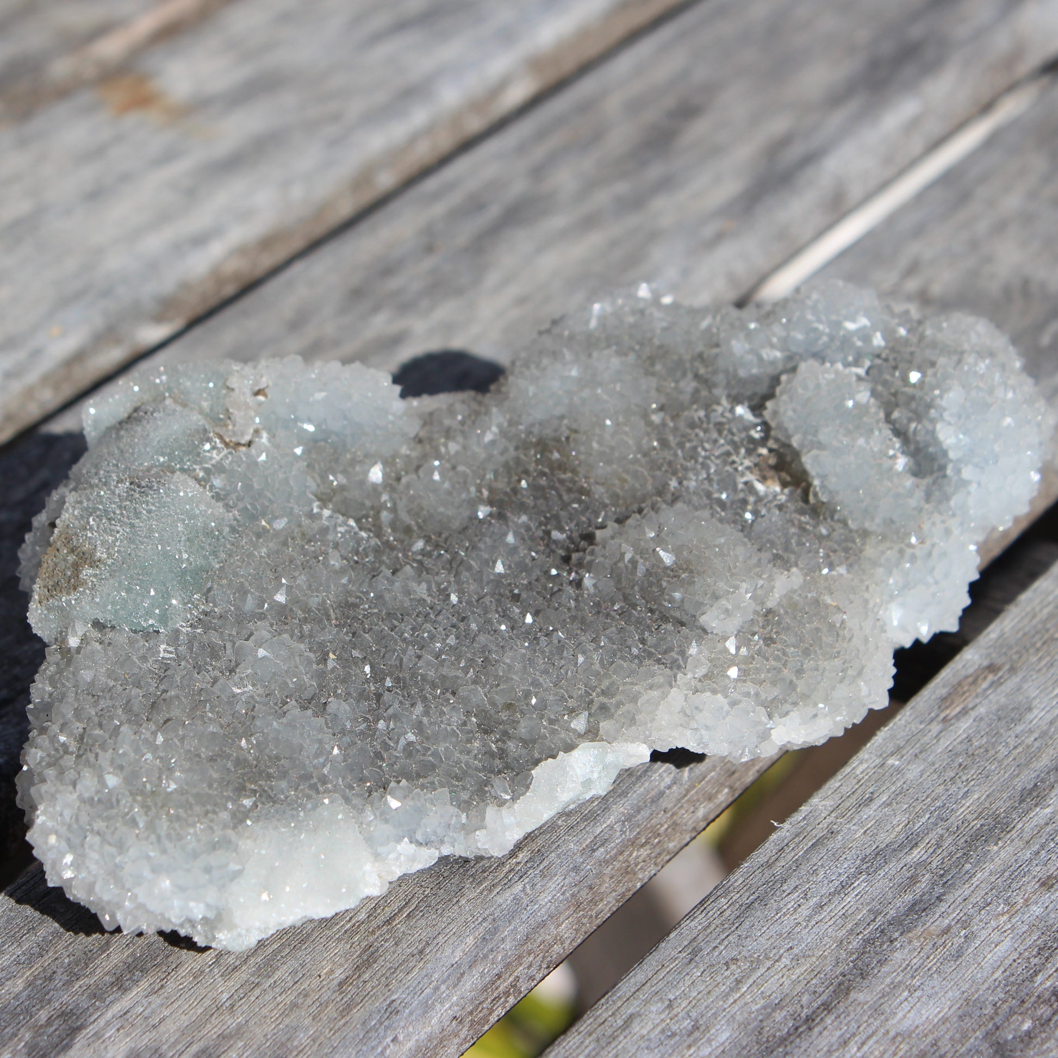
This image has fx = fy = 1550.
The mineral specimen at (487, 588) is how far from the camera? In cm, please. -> It's roughly 18.4 cm from the lens.
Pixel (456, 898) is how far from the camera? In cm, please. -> It's roughly 18.1 cm from the lens.
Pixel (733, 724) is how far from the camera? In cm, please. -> It's roughly 17.8 cm from the lens.
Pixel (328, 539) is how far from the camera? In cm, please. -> It's roughly 18.6 cm from the lens.
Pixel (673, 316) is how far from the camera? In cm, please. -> It's roughly 20.4 cm from the lens.
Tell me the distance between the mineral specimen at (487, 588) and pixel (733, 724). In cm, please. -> Straight line: 3.3 cm.
